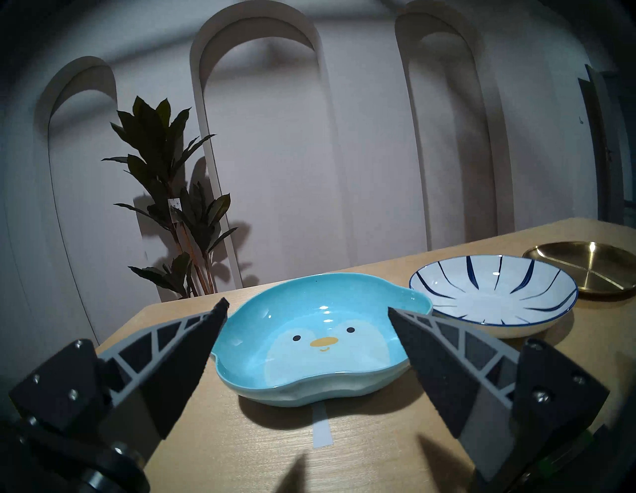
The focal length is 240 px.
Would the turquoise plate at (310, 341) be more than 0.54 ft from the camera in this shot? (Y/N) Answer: Y
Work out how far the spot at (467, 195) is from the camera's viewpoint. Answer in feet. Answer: 5.9
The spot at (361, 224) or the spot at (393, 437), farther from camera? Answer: spot at (361, 224)
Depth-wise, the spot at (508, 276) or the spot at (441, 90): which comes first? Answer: spot at (508, 276)
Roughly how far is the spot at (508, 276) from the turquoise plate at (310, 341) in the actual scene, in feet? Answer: 1.0
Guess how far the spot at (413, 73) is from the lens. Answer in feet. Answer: 5.2
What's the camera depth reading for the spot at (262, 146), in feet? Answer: 5.1
